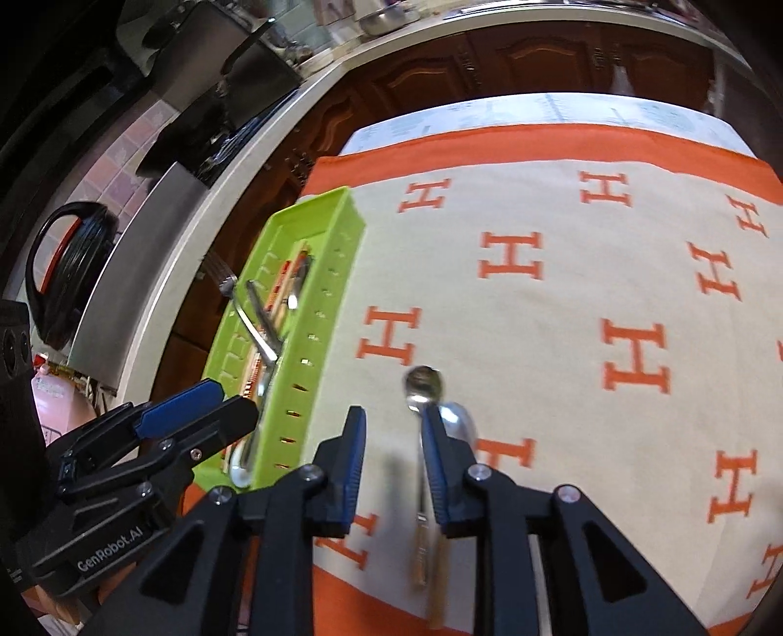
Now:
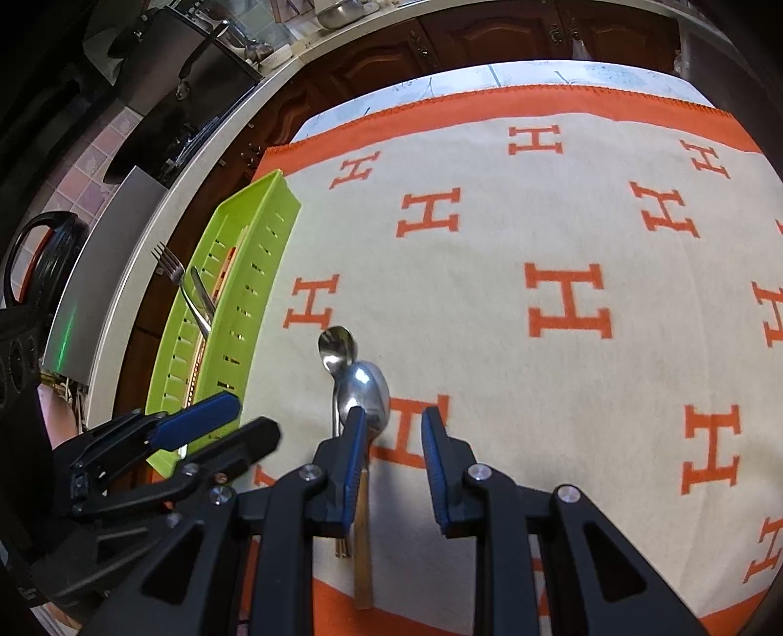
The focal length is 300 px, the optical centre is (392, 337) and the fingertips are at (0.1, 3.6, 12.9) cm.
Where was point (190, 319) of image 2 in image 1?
[243, 334]
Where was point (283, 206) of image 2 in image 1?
[348, 224]
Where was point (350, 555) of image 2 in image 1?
[427, 582]
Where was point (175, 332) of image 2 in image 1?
[225, 346]
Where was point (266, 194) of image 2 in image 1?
[336, 212]
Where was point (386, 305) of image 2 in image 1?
[472, 347]
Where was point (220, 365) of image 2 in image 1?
[289, 393]
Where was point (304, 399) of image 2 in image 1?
[383, 434]
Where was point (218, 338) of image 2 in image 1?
[289, 365]
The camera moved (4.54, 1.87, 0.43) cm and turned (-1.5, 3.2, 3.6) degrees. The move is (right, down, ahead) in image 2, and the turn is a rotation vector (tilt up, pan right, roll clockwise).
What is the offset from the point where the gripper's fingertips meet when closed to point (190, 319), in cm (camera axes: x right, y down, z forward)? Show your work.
Match in image 1: (243, 334)
Lens distortion: too large to triangulate
Estimated depth ≈ 26.9 cm
Right of the camera ≈ -21.7 cm
Down from the camera ≈ -1.9 cm
From the fingertips = (right, down, depth) - fingertips = (-21.7, -1.9, 26.9) - (0.1, 3.6, 12.9) = (-21.8, -5.5, 14.0) cm
Between the fingers? no
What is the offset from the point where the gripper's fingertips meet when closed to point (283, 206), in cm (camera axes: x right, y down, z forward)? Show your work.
Match in image 1: (348, 224)
Lens distortion: too large to triangulate
Estimated depth ≈ 26.1 cm
Right of the camera ≈ -10.7 cm
Down from the camera ≈ -12.9 cm
From the fingertips = (right, down, depth) - fingertips = (-10.7, -12.9, 26.1) - (0.1, 3.6, 12.9) = (-10.8, -16.5, 13.2) cm
Between the fingers? no
